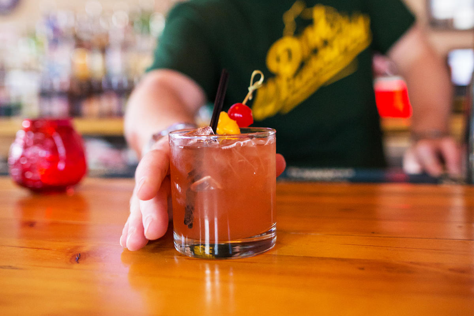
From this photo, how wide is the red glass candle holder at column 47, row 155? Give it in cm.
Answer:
9.5 cm
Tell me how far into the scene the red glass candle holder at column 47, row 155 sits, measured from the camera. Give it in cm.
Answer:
70.5 cm
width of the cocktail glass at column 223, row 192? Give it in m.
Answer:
0.083 m
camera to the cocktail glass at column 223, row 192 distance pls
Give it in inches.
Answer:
18.0 in
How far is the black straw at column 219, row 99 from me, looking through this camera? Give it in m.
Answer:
0.477 m
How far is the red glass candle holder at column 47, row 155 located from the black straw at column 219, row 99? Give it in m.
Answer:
0.320 m
